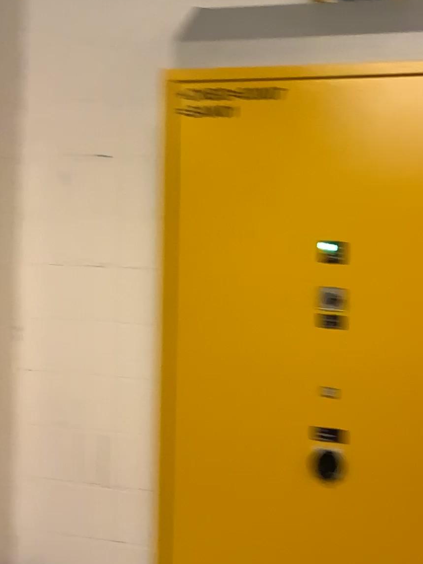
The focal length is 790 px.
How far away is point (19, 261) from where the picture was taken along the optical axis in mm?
2134

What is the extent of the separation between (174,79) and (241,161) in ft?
0.95

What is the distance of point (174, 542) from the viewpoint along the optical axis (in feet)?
6.08

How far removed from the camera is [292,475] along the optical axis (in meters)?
1.73

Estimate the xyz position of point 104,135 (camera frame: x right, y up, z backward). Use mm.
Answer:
(-296, 405, -2174)

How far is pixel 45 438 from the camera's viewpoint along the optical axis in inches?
89.3

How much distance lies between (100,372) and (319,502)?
770mm

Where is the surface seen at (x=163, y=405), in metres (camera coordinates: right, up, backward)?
(-0.13, -0.33, -2.16)

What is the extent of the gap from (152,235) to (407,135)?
80cm

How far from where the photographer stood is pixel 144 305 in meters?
2.17

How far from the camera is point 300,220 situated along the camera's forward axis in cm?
169

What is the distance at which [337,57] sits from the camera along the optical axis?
1.67 metres

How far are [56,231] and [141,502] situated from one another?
78cm

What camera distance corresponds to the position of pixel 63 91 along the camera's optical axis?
2191mm

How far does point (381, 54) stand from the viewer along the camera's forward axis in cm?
165

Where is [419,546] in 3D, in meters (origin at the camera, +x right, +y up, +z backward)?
(0.43, -0.55, -1.66)
